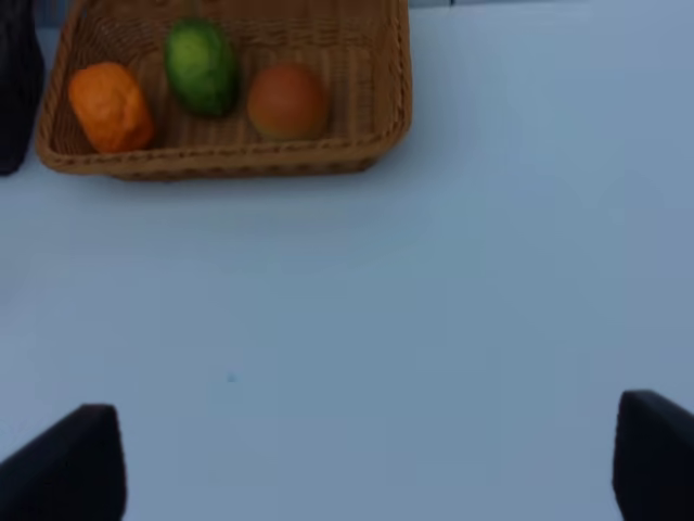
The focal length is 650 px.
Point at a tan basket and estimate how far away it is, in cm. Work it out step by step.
Location: (216, 163)
Endpoints: (47, 90), (411, 90)
Size in the image = 411 - 47 = 364 px
Physical size ≈ 29.6 cm
Depth = focal length * physical size / size in the image = 650 * 29.6 / 364 = 52.9 cm
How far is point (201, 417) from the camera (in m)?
0.47
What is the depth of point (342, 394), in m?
0.47
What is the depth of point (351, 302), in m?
0.50
